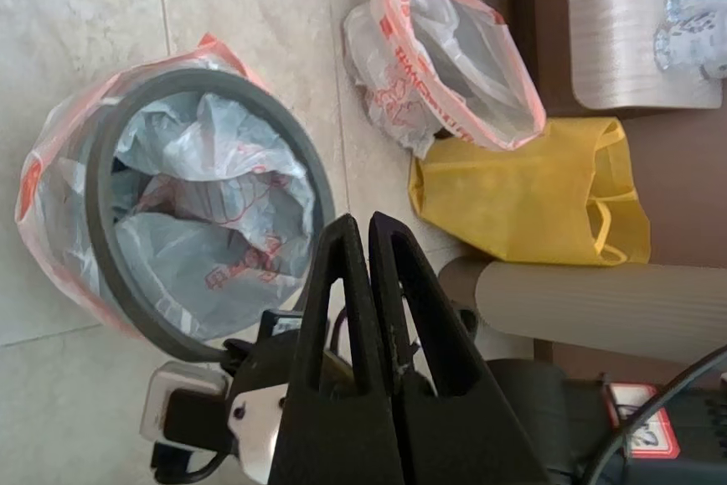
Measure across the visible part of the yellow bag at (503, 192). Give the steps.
Physical size: about 37.8 cm
Opposite edges: (409, 192), (636, 192)
Size in the image = 636 - 409 = 227 px
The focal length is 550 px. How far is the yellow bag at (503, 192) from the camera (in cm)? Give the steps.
Depth = focal length * physical size / size in the image = 550 * 37.8 / 227 = 91.6 cm
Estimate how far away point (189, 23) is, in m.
0.779
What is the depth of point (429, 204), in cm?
101.9
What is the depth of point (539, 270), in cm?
93.9
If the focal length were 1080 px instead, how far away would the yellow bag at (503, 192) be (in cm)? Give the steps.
Depth = focal length * physical size / size in the image = 1080 * 37.8 / 227 = 179.8 cm
